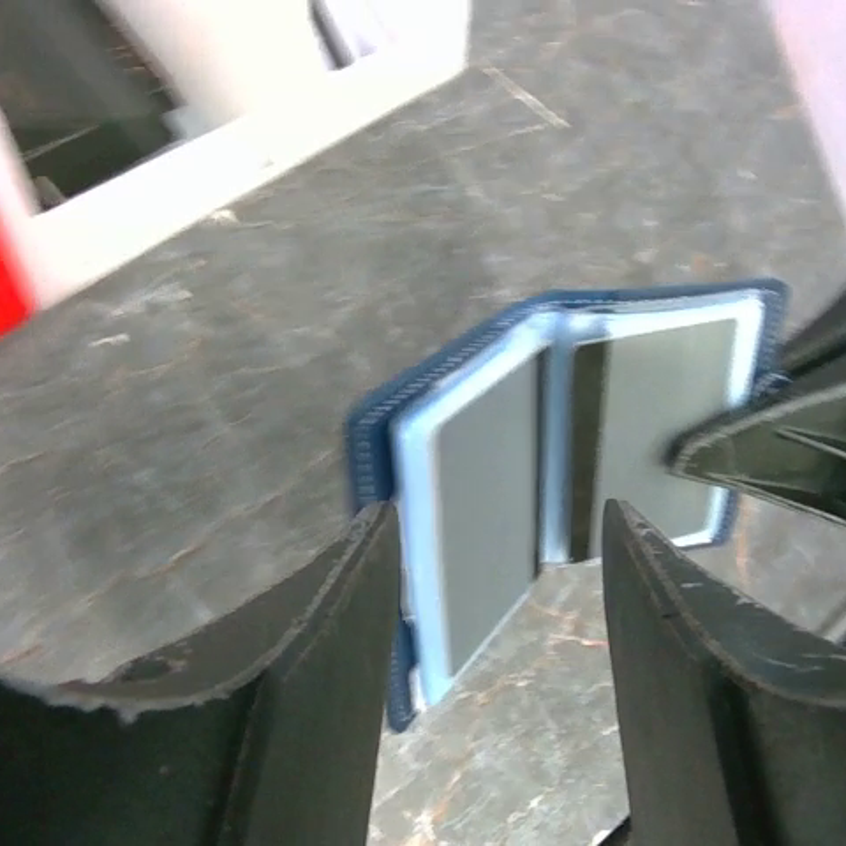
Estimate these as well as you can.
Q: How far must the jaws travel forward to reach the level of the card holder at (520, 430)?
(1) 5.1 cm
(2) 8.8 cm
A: (1) 5.1 cm
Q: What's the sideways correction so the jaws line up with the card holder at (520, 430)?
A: right: 0.5 cm
